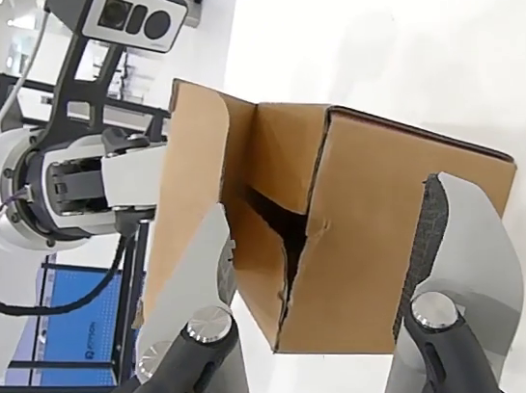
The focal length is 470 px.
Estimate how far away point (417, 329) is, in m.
0.08
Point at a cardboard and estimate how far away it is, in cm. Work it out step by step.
Location: (318, 190)
Opposite edges: (308, 353), (347, 109)
Size in the image = √((347 − 308)² + (353 − 109)²) = 247 px
Real size ≈ 8.1 cm
Distance from the camera = focal length × real size / size in the image = 470 × 8.1 / 247 = 15.4 cm
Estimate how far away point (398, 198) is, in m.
0.15
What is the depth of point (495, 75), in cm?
18.9
